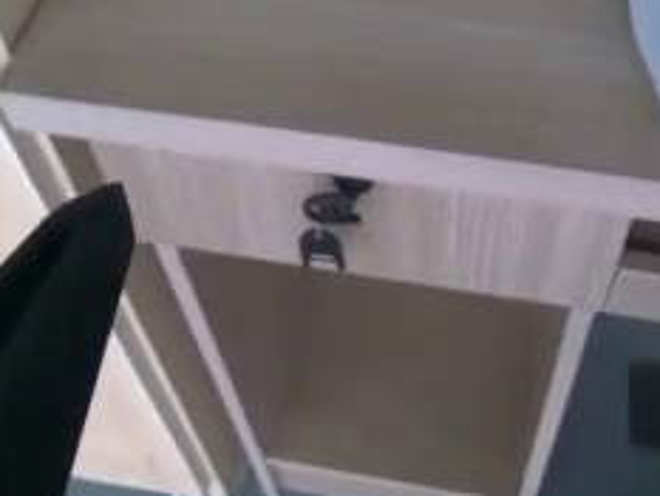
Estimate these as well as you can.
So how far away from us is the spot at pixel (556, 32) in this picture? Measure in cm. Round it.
47 centimetres

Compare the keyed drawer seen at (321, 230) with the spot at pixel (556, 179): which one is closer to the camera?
the spot at pixel (556, 179)

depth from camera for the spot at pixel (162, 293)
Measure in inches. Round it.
29 inches

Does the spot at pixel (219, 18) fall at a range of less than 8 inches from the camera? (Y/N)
N

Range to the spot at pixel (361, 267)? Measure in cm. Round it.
56 centimetres

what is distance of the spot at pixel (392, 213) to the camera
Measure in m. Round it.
0.51 metres

